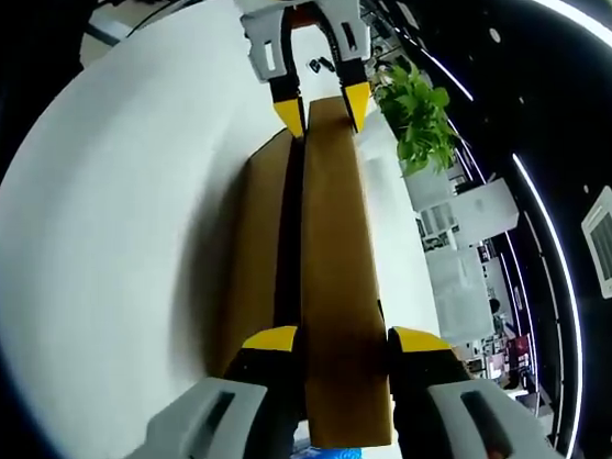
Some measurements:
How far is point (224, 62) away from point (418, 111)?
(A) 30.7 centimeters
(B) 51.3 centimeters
(B)
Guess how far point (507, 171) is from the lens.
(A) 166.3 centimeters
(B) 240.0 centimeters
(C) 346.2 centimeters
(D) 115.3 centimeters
(C)
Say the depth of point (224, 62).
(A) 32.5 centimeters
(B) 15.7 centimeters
(A)
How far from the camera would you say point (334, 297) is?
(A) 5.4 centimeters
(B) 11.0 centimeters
(B)
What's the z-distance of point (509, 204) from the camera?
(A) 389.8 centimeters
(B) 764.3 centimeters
(A)
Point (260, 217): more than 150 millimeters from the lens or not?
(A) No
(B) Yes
(B)
